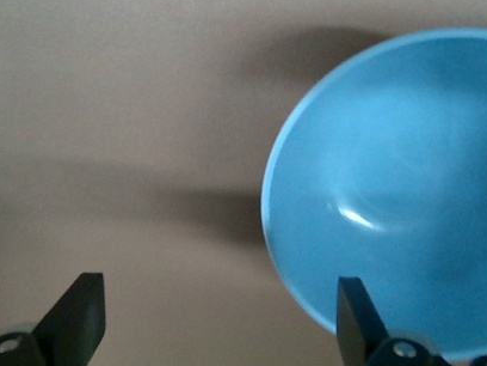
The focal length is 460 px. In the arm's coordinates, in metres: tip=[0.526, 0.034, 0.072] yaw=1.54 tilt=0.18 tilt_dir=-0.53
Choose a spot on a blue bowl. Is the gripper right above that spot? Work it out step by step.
Blue bowl: at (449, 171)
Where the gripper would land: (243, 214)
Error right in the image ≈ 0.098 m
Error up in the image ≈ 0.028 m
Image right, in the arm's axes = (cos(yaw), sin(yaw)) = (cos(1.54), sin(1.54)) = (0.031, 1.000)
Image up, in the arm's axes = (-sin(yaw), cos(yaw)) = (-1.000, 0.031)
Move = error right × image right + error up × image up = 0.098 × (0.031, 1.000) + 0.028 × (-1.000, 0.031) = (-0.025, 0.099) m
Target = tip + move = (0.526, 0.034) + (-0.025, 0.099) = (0.501, 0.133) m
Distance to move = √((-0.025)² + 0.099²) = 0.102 m
Lined up (within 0.02 m)? 0.102 ≥ 0.02, so no
